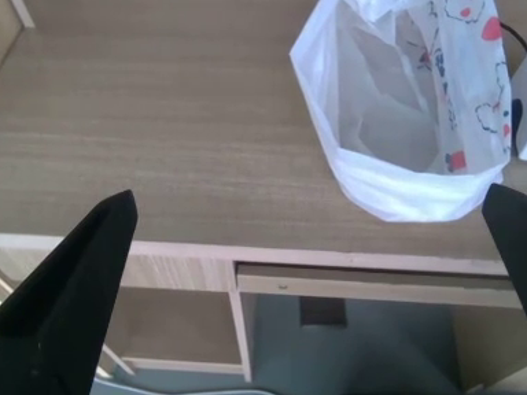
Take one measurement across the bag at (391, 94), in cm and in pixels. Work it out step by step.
True size ≈ 18.2 cm
Edges: (303, 94), (511, 94)
Apparent size = 511 - 303 = 208 px
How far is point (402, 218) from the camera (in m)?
0.423
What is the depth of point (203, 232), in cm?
43.7
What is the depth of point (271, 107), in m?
0.532
